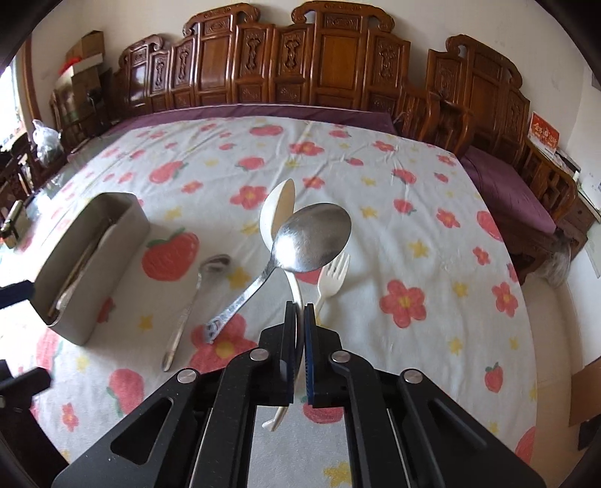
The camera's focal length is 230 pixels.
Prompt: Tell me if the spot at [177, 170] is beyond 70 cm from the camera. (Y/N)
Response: N

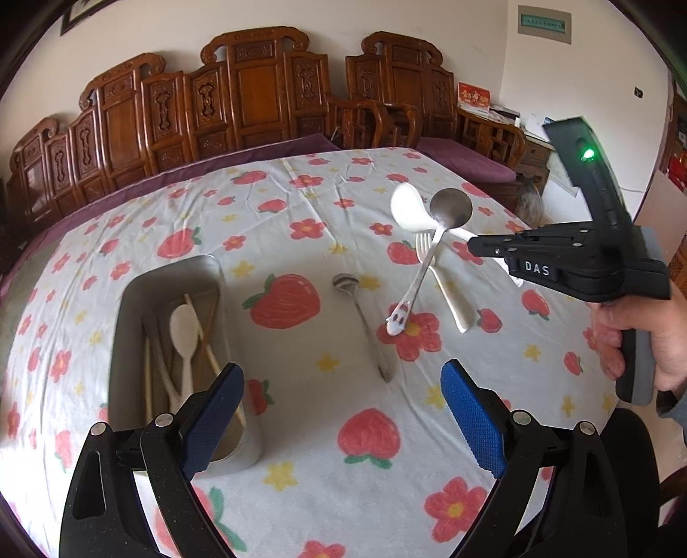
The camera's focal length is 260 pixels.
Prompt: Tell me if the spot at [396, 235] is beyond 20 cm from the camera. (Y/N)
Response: Y

